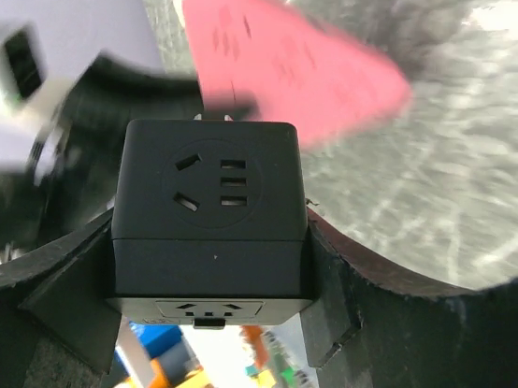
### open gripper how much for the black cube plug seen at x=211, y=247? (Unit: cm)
about 5.6 centimetres

